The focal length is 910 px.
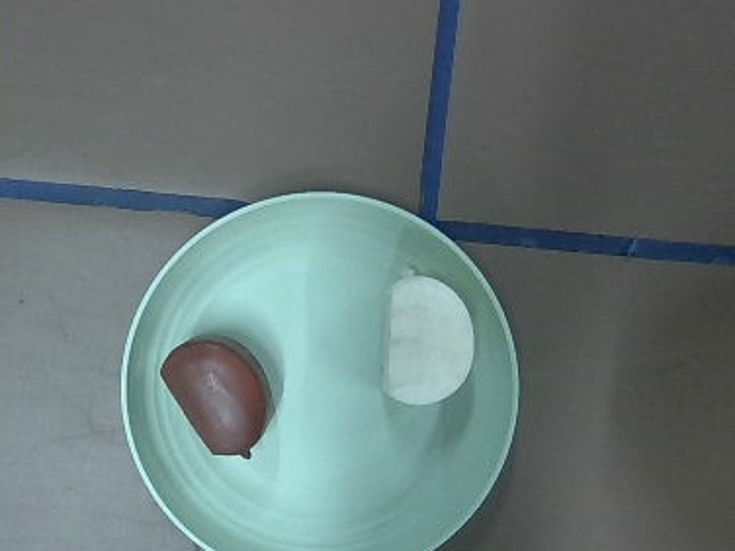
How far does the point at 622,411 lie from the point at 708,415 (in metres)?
0.045

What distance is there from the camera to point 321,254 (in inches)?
18.57

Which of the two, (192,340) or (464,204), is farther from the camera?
(464,204)

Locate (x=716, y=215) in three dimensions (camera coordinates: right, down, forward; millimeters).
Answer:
(179, -30, 496)

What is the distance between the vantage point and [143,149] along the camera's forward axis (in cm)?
46.9

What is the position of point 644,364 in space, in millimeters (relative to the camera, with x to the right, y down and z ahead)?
(145, 48, 494)

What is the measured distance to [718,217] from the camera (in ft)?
1.626

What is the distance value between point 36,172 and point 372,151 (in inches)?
6.90

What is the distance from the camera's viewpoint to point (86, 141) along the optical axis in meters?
0.466

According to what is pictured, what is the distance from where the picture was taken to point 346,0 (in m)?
0.476

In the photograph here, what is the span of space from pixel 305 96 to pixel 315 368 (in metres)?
0.141

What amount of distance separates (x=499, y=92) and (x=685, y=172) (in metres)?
0.105

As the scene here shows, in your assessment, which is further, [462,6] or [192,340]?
[462,6]

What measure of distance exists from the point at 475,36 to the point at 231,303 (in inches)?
7.28

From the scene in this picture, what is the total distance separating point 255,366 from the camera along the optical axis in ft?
1.468

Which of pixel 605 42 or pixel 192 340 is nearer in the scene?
pixel 192 340

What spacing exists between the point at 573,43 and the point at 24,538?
1.274ft

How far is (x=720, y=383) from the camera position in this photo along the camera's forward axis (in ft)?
1.632

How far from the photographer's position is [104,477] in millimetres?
470

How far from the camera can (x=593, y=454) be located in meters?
0.492

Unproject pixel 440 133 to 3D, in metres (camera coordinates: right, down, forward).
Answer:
(0.037, -0.072, 0.482)
